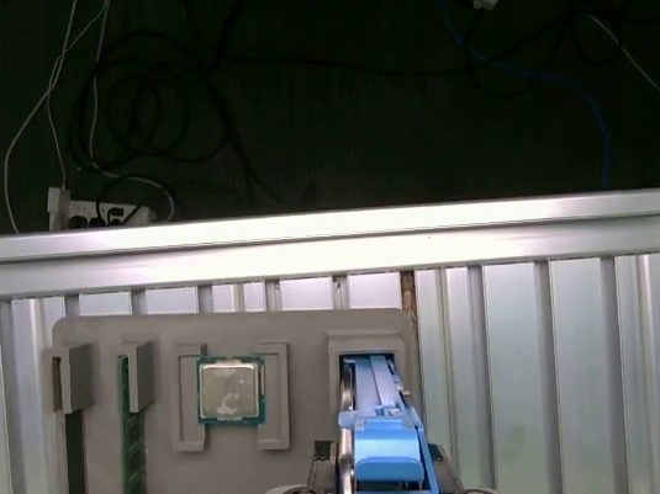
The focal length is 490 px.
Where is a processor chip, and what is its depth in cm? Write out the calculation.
Location: (228, 382)
Edges: (230, 357), (230, 423)
Size in the image = 423 − 357 = 66 px
Real size ≈ 3.6 cm
Depth = focal length × real size / size in the image = 490 × 3.6 / 66 = 26.7 cm
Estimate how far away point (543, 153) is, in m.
1.119
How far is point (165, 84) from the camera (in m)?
1.123
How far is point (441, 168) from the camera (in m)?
1.116
